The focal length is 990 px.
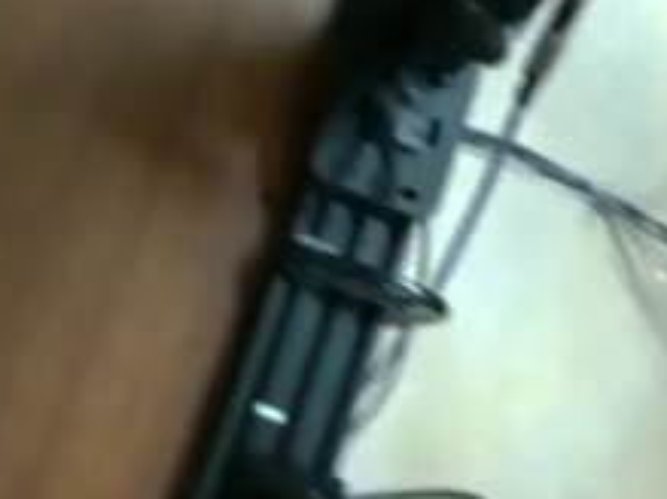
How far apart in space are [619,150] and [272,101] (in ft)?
3.558

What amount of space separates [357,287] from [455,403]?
2.890 ft

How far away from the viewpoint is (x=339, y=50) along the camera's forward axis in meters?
0.509

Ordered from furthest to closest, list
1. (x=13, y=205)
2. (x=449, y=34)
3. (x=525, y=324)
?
1. (x=525, y=324)
2. (x=13, y=205)
3. (x=449, y=34)

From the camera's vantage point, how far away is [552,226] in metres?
1.416

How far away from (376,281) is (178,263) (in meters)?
0.096

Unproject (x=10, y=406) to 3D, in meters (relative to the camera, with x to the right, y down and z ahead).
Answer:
(-0.144, 0.069, 0.454)

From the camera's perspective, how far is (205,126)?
0.493 meters

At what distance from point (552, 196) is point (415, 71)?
97.3 cm

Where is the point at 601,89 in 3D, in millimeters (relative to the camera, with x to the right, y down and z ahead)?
(408, -244, 1480)

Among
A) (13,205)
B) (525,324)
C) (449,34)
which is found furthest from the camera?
(525,324)

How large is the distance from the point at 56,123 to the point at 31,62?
1.25 inches

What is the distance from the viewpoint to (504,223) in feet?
4.553

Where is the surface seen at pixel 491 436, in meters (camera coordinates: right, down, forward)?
(0.212, 0.247, 1.344)

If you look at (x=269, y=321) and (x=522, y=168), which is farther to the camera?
(x=522, y=168)

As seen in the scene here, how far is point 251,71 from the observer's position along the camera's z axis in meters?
0.502

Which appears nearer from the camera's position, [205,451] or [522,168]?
[205,451]

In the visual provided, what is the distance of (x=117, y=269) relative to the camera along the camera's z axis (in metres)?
0.473

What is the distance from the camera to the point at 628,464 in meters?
1.412

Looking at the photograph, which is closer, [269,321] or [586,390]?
[269,321]

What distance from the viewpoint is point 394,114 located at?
49.1 cm

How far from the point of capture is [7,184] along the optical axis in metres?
0.462

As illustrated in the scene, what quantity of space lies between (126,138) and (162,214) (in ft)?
0.134
